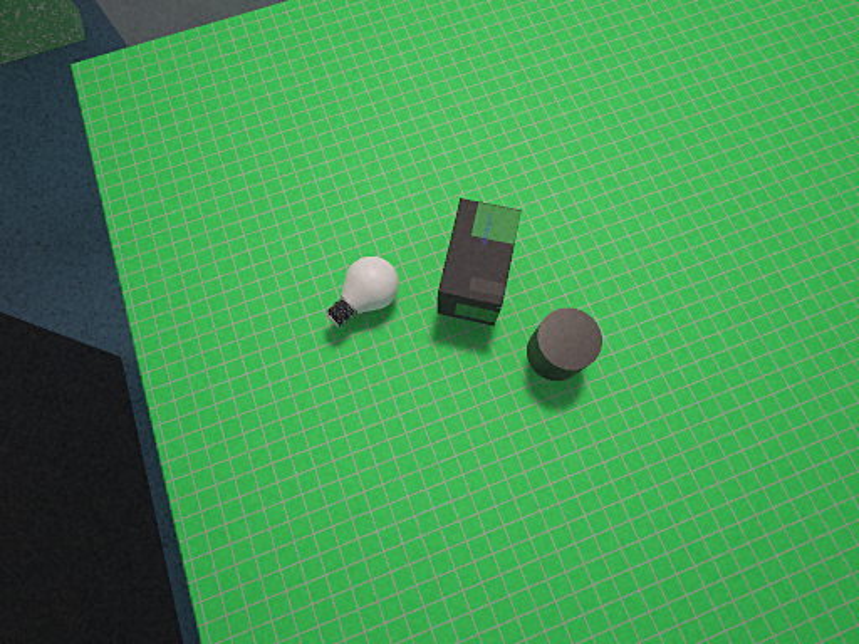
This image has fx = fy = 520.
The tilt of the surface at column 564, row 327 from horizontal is 0°.
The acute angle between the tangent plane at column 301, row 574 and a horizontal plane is 0°.
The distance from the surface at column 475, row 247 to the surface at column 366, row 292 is 8.0 centimeters.
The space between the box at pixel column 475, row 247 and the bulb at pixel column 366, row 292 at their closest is 3.0 centimeters.
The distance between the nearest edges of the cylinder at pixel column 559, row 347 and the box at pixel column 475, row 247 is 2.7 centimeters.
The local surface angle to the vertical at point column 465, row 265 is 90°.
